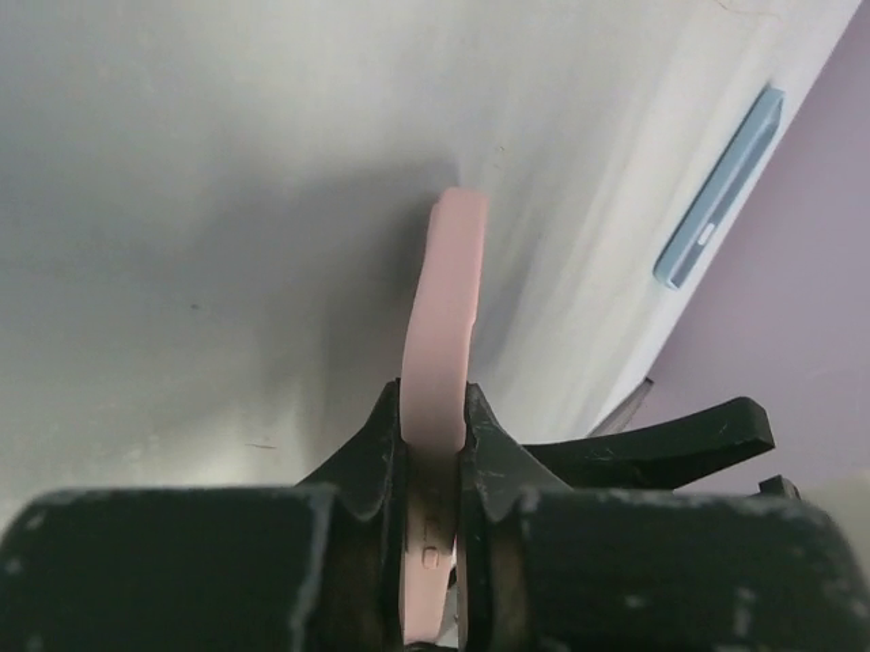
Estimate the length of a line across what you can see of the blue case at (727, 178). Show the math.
Actual size ~ 15.0 cm
Edges: (663, 282), (781, 92)
Apparent size = sqrt((781 - 663)**2 + (282 - 92)**2) = 224 px
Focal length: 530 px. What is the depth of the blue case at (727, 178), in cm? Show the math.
Depth = focal length * actual size / apparent size = 530 * 15.0 / 224 = 35.5 cm
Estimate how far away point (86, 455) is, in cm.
10.1
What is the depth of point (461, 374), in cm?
10.2
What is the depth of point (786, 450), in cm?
69.7
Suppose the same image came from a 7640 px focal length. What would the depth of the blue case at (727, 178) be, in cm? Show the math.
Depth = focal length * actual size / apparent size = 7640 * 15.0 / 224 = 511.6 cm
